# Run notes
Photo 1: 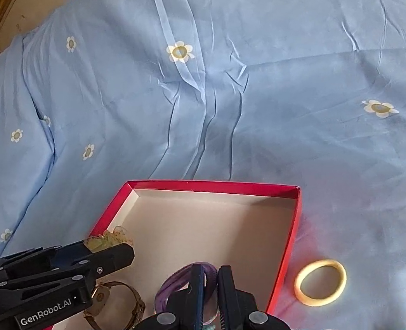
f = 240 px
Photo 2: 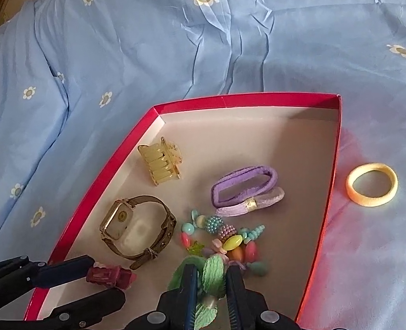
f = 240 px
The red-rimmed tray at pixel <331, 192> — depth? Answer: About 11.3 cm.
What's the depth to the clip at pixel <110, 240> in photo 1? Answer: The camera is 18.8 cm from the clip at pixel <110, 240> in photo 1.
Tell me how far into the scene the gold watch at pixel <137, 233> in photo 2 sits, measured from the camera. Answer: Estimated at 19.1 cm.
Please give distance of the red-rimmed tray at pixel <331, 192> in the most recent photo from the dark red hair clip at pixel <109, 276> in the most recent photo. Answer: 15.1 cm
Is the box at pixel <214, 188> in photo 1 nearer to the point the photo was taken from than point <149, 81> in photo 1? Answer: yes
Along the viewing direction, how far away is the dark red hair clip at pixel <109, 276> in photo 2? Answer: It's 14.4 cm away.
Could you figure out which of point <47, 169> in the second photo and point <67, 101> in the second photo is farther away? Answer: That would be point <67, 101> in the second photo.
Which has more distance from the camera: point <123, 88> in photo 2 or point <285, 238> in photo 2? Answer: The farther one is point <123, 88> in photo 2.
